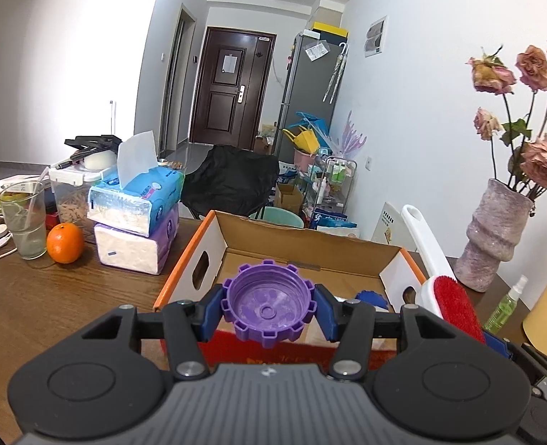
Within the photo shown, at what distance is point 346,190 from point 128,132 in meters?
2.055

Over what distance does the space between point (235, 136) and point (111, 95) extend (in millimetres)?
2558

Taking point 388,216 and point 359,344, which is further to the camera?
point 388,216

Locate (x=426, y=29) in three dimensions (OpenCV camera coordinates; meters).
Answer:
(0.855, -1.074, 1.021)

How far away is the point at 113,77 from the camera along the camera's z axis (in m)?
1.933

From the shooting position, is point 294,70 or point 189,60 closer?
point 294,70

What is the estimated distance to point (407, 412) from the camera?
0.040 m

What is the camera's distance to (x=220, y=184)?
161.8 centimetres

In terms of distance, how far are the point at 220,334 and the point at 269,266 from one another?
3.95 inches

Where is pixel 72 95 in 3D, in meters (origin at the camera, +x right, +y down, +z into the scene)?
(-2.050, -1.301, 1.930)

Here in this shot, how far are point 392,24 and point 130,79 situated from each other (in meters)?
2.264

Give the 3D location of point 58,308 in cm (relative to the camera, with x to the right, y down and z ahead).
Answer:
(-26.6, 10.6, 24.0)

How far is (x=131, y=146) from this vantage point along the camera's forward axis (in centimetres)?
30.4

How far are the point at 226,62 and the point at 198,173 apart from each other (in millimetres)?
3265

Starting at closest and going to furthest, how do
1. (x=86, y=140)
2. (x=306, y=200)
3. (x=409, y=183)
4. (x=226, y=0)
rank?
(x=86, y=140) < (x=409, y=183) < (x=306, y=200) < (x=226, y=0)

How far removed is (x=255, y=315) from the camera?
13.7 centimetres

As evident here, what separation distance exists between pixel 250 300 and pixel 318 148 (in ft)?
7.115

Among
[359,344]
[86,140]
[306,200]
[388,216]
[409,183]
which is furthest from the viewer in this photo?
[306,200]

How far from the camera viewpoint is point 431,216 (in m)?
1.033

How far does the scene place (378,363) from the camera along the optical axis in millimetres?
224

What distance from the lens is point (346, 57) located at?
2.369 meters

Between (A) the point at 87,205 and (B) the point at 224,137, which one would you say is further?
(B) the point at 224,137

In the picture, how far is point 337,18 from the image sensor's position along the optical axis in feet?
8.728
